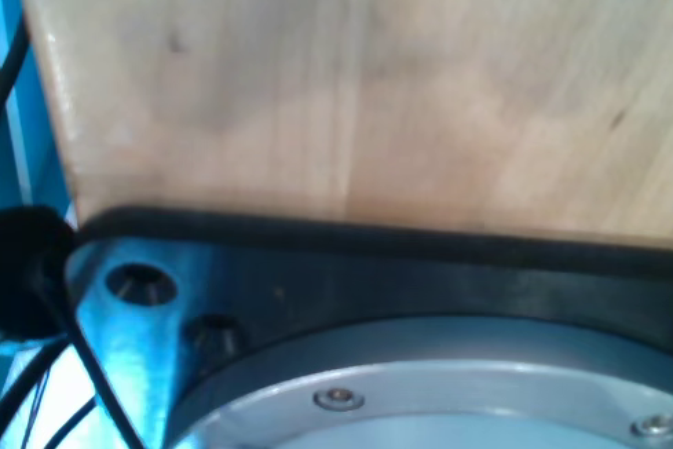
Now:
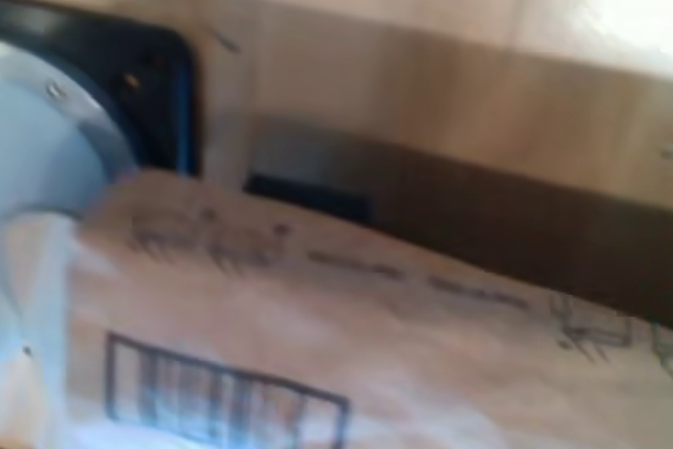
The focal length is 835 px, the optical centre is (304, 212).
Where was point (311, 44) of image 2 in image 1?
out of view
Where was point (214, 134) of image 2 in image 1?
out of view
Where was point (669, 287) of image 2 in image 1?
out of view
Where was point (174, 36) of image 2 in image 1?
out of view
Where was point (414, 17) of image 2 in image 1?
out of view
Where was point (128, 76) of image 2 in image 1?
out of view
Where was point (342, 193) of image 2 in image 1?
out of view
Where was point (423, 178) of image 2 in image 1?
out of view
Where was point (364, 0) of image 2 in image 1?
out of view
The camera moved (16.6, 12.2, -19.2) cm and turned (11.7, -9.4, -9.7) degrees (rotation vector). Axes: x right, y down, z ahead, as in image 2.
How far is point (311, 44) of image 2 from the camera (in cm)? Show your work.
In image 1: out of view, so can't triangulate
Depth ≈ 28.8 cm
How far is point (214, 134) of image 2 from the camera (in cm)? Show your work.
In image 1: out of view, so can't triangulate
Depth ≈ 32.2 cm
